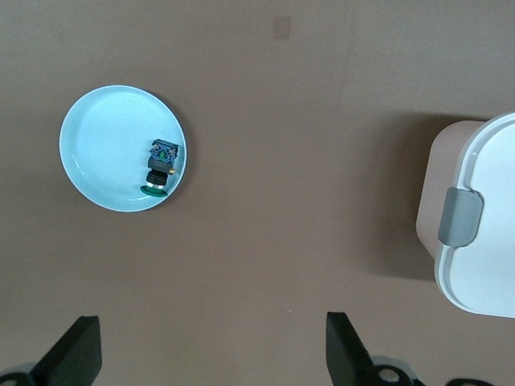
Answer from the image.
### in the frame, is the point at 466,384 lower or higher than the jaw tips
lower

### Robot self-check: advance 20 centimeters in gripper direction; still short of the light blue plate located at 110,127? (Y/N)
Y

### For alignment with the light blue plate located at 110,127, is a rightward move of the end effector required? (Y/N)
N

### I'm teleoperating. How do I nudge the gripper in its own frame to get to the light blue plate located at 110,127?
left 17.7 centimeters, up 9.7 centimeters, forward 40.0 centimeters

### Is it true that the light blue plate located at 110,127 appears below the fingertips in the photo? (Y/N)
N

